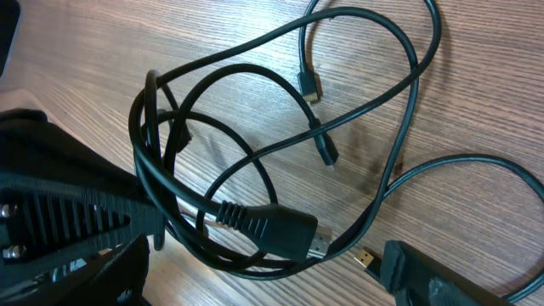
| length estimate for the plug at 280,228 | 0.050 m |
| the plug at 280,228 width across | 0.021 m |
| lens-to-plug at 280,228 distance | 0.119 m |
